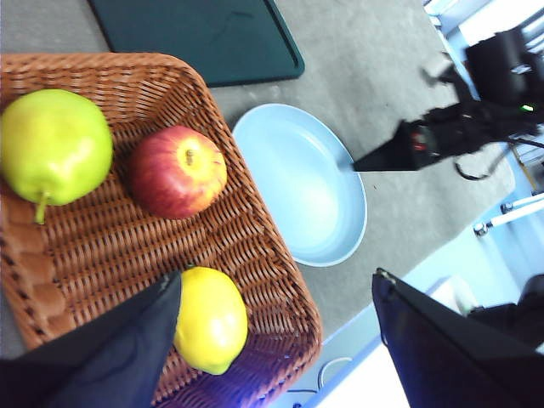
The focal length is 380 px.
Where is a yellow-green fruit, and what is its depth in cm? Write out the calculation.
Location: (57, 144)
Endpoints: (21, 97), (84, 193)
Size in the image = √((84 − 21)² + (193 − 97)²) = 115 px
Actual size ≈ 7.3 cm
Distance from the camera = focal length × actual size ÷ size in the image = 380 × 7.3 ÷ 115 = 24.1 cm
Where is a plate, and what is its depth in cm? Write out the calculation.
Location: (299, 163)
Endpoints: (272, 104), (345, 258)
Size in the image = √((345 − 272)² + (258 − 104)²) = 170 px
Actual size ≈ 20.7 cm
Distance from the camera = focal length × actual size ÷ size in the image = 380 × 20.7 ÷ 170 = 46.3 cm
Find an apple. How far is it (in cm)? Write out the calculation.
Location: (176, 166)
Endpoints: (132, 194), (220, 150)
Size in the image = √((220 − 132)² + (194 − 150)²) = 98 px
Actual size ≈ 7.6 cm
Distance from the camera = focal length × actual size ÷ size in the image = 380 × 7.6 ÷ 98 = 29.5 cm
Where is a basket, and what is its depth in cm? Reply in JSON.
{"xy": [99, 250], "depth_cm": 29.7}
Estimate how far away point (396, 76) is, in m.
0.722
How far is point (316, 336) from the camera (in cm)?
31.9
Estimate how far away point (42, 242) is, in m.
0.276
